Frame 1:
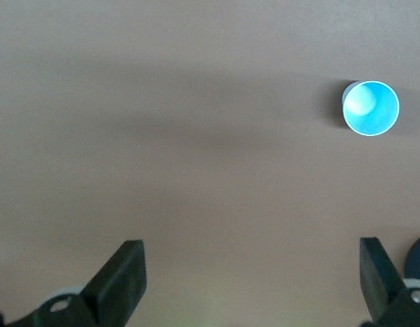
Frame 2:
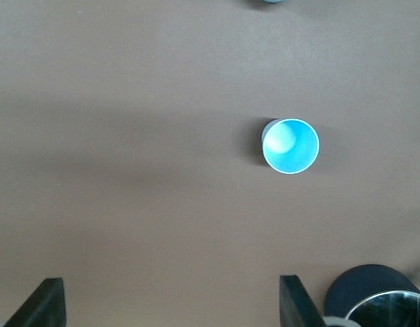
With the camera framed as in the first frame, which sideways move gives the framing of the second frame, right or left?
right

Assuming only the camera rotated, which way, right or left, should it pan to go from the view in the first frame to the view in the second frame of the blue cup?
right

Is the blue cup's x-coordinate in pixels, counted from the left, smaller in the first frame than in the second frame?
no

